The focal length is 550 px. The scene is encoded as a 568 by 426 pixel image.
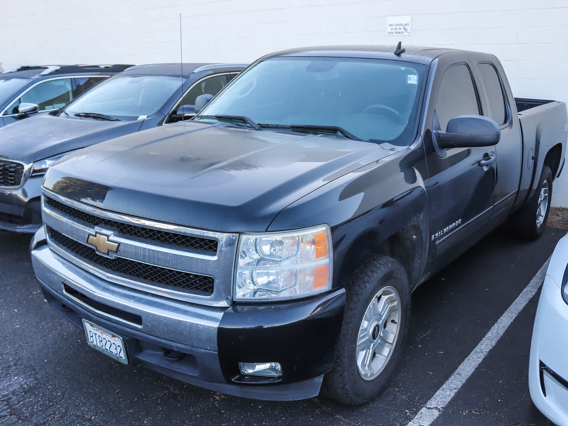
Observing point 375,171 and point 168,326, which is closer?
point 168,326

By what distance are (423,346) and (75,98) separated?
5008 mm

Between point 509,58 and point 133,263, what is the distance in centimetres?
615

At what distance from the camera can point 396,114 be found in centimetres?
339

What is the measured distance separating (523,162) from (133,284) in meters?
3.48

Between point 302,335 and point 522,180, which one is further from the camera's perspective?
point 522,180

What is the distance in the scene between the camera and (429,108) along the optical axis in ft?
11.2

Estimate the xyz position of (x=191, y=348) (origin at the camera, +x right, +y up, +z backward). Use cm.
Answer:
(-39, -58, -235)

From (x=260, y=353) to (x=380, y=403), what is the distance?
1.01m

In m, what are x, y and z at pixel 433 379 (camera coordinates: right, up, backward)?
(0.87, -0.97, -3.24)

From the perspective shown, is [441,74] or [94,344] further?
[441,74]

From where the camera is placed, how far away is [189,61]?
10.3 m

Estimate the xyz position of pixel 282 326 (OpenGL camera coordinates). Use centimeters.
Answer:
(-1, -47, -230)

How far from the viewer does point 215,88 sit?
6.44 meters

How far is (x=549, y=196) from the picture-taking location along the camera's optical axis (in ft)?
19.0

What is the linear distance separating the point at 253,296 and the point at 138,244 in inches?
23.3

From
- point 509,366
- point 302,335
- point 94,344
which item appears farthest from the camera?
point 509,366

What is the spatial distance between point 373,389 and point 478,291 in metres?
1.94

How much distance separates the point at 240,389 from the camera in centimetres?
246

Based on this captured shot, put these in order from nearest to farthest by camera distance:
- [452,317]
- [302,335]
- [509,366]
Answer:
1. [302,335]
2. [509,366]
3. [452,317]

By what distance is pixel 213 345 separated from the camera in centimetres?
231

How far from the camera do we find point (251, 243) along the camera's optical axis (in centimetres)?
231

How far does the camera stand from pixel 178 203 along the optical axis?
2.40m
